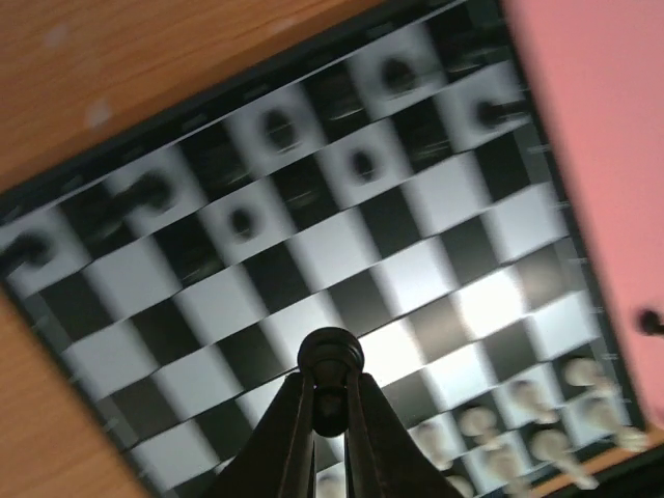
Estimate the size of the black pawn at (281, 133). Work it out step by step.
Real size ≈ 1.9 cm
Opposite edges: (267, 111), (291, 147)
Apparent size = √((291 - 267)² + (147 - 111)²) = 43 px
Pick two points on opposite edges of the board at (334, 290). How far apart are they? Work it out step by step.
Real size ≈ 27.4 cm
Opposite edges: (74, 386), (571, 204)
Apparent size = √((571 - 74)² + (386 - 204)²) = 529 px
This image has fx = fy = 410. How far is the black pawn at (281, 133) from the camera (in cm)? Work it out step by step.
Distance = focal length × real size / apparent size = 410 × 1.9 / 43 = 18.1 cm
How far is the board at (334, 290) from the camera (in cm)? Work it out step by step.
Distance = focal length × real size / apparent size = 410 × 27.4 / 529 = 21.2 cm
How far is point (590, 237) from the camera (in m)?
0.227
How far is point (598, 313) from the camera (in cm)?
22.5
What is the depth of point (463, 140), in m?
0.198
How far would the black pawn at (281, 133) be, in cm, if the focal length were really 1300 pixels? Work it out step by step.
Distance = focal length × real size / apparent size = 1300 × 1.9 / 43 = 57.4 cm
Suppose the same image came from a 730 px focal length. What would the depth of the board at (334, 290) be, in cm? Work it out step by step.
Distance = focal length × real size / apparent size = 730 × 27.4 / 529 = 37.8 cm
